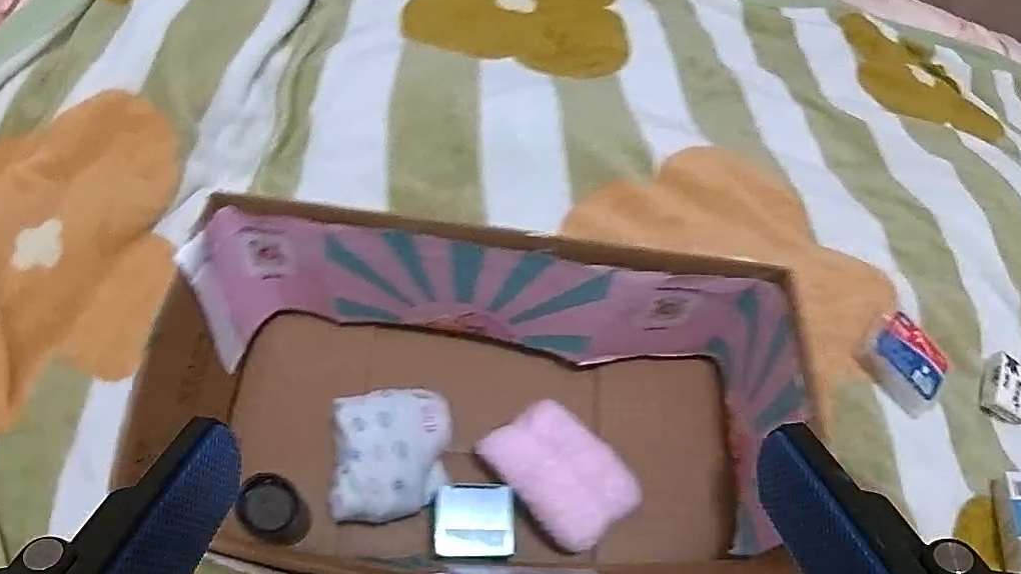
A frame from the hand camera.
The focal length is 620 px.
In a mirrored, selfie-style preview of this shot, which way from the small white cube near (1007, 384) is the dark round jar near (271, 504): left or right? right
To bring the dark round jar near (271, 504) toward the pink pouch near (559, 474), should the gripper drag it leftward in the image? no
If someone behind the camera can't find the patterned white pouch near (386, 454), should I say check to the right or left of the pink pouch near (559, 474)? left
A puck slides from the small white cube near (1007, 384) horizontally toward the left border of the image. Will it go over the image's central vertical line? yes
